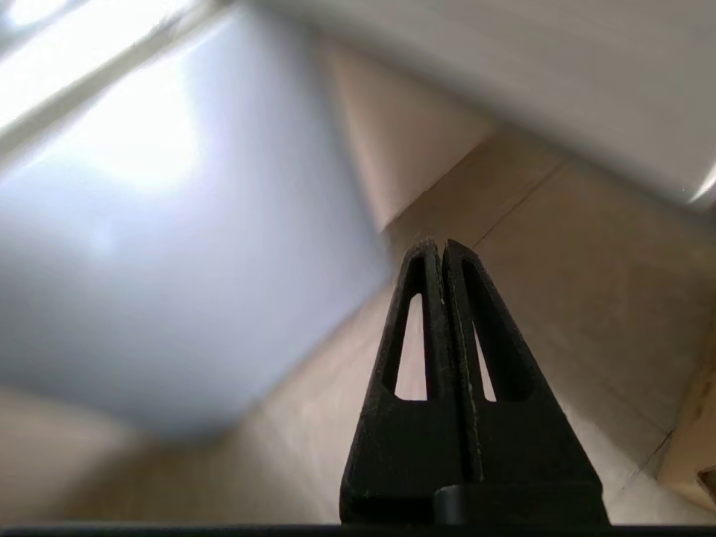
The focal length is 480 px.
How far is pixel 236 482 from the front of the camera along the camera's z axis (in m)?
1.127

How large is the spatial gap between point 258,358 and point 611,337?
81.3cm

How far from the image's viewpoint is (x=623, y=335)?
3.568ft

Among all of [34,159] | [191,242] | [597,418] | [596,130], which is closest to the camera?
[596,130]

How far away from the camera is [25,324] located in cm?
65.3

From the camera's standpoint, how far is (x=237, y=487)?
1.121m

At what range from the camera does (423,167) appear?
122.3 cm

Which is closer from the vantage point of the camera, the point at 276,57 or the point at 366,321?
the point at 276,57

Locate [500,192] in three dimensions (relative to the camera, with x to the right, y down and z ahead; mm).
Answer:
(402, -218, 1340)

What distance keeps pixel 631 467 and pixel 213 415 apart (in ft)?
2.954

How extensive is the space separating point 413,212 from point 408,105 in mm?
389

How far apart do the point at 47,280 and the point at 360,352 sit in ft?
2.359

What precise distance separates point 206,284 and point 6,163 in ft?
1.110

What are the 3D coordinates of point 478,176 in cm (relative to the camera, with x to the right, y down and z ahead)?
(34.8, -26.9, 137.8)

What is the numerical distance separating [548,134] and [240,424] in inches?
41.35

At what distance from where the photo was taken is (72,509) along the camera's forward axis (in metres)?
1.093

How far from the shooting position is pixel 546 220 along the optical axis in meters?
1.272

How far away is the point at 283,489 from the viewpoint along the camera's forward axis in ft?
3.586

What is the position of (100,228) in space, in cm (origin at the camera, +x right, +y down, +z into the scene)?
(-32.9, -5.2, 64.2)

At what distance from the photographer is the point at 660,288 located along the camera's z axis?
3.678ft

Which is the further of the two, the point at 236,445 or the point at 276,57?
the point at 236,445

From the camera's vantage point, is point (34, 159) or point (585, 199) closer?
point (34, 159)

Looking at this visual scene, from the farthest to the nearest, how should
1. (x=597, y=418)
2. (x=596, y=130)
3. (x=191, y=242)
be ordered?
1. (x=597, y=418)
2. (x=191, y=242)
3. (x=596, y=130)
